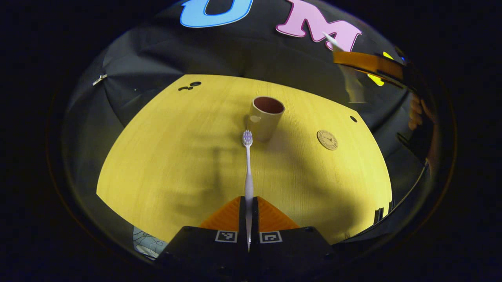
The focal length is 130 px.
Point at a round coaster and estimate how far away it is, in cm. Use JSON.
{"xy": [326, 139], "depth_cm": 37.0}
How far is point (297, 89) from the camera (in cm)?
55.7
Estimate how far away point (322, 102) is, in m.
0.541
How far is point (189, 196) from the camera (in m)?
0.205
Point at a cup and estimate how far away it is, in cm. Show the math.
Location: (267, 109)
Edge pixels: (249, 111), (276, 125)
Size in pixels = √((276 − 249)² + (125 − 111)²) = 30 px
Real size ≈ 6.8 cm
Depth = focal length × real size ÷ size in pixels = 130 × 6.8 ÷ 30 = 29.5 cm
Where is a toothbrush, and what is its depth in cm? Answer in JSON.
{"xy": [246, 135], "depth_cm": 18.2}
